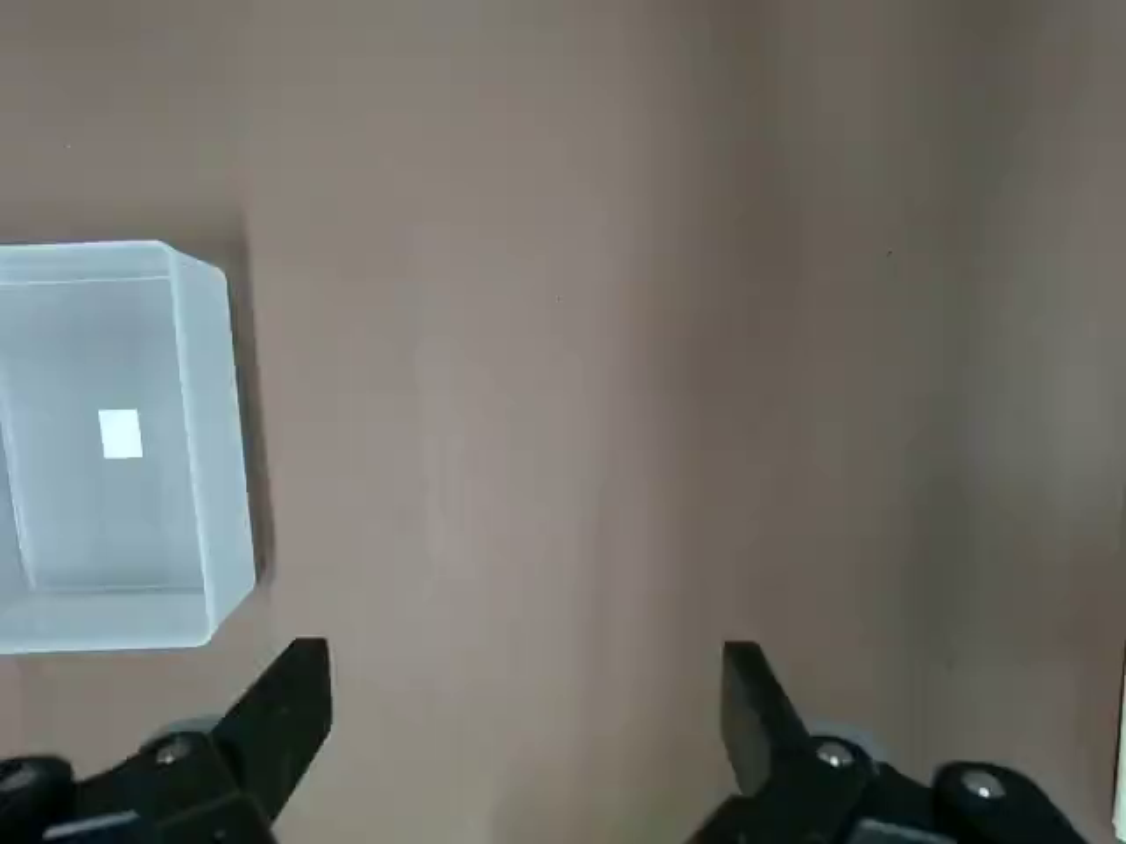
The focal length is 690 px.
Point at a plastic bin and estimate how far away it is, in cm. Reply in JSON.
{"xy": [115, 449], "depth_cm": 62.9}
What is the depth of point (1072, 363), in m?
0.618
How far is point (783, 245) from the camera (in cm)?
60.6
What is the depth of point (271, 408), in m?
0.625
